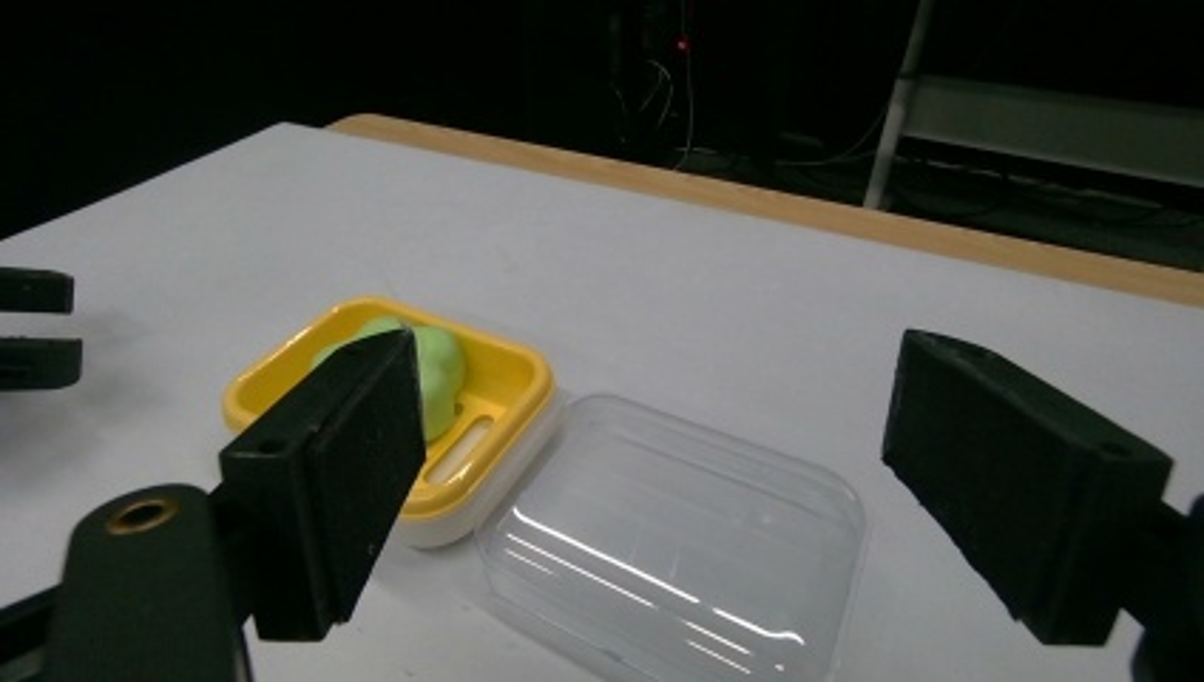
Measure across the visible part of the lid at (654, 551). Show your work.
Actual size ~ 13.2 cm
Opposite edges: (508, 501), (842, 615)
Apparent size = sqrt((842 - 508)**2 + (615 - 501)**2) = 353 px
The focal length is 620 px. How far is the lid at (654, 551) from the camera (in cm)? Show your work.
Distance from the camera = focal length * actual size / apparent size = 620 * 13.2 / 353 = 23.2 cm
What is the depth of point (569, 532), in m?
0.24
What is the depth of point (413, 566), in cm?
23.7
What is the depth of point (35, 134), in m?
0.65
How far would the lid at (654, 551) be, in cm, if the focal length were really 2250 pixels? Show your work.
Distance from the camera = focal length * actual size / apparent size = 2250 * 13.2 / 353 = 84.1 cm
